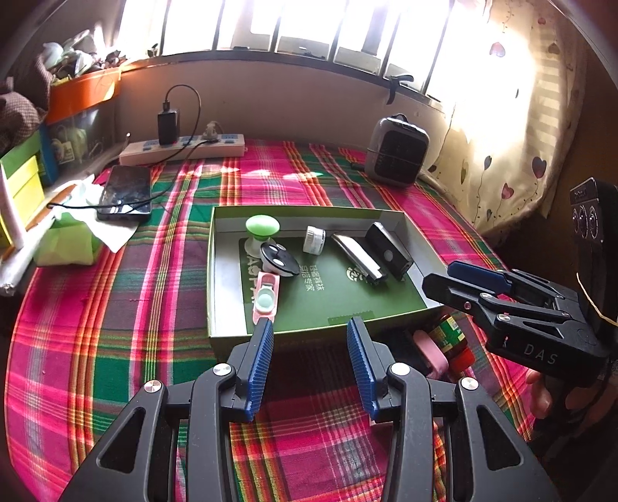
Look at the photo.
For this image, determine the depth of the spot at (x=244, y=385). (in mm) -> 72 millimetres or so.
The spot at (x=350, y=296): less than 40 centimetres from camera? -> yep
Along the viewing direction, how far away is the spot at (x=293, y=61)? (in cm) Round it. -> Somewhere near 40 centimetres.
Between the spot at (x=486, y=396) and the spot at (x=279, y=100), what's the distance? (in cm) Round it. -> 61 centimetres or so.
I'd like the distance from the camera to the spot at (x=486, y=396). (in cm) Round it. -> About 5 centimetres.
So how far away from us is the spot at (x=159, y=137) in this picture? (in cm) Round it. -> 34 centimetres.
